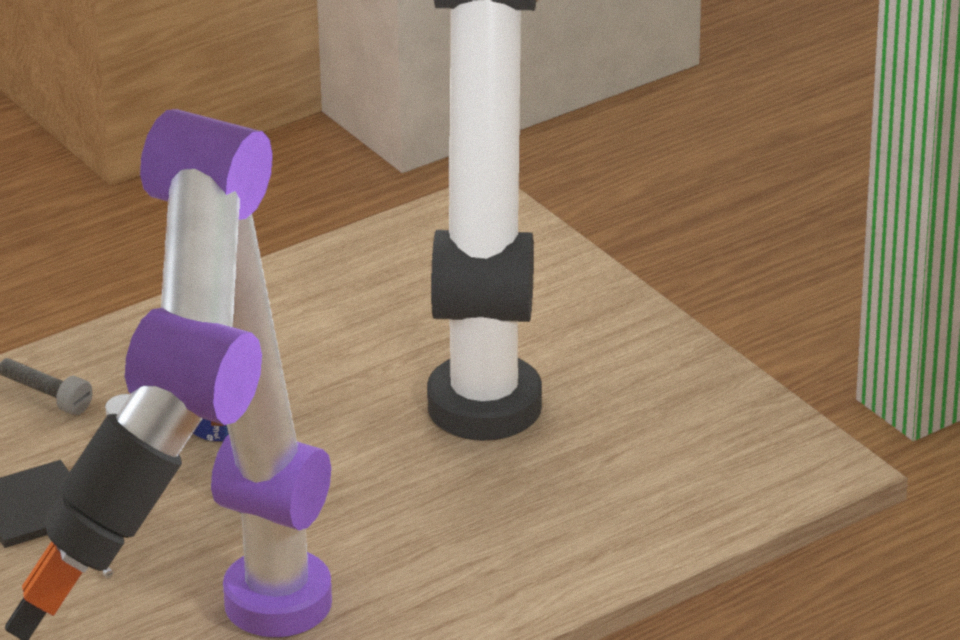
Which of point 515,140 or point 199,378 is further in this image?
point 515,140

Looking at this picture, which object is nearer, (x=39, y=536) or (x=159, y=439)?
(x=159, y=439)

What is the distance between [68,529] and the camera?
2.878 meters

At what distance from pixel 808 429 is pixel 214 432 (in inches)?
23.68

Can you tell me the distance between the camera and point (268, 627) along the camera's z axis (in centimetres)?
333.3

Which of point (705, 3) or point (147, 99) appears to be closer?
point (147, 99)

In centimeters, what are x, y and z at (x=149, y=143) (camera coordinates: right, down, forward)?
(-27.9, -14.9, 300.7)

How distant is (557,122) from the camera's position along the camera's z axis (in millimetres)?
5386

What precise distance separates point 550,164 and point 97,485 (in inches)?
97.06

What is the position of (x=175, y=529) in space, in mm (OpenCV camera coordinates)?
(-298, 205, 3484)

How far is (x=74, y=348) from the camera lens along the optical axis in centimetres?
374.6

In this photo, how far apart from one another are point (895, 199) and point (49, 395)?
1337mm

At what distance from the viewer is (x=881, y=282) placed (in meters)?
4.630

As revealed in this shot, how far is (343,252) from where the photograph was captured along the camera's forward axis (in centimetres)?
389.5

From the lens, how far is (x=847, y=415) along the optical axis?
4747mm

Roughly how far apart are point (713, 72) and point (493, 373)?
200.4 cm

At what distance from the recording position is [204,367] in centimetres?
286.3
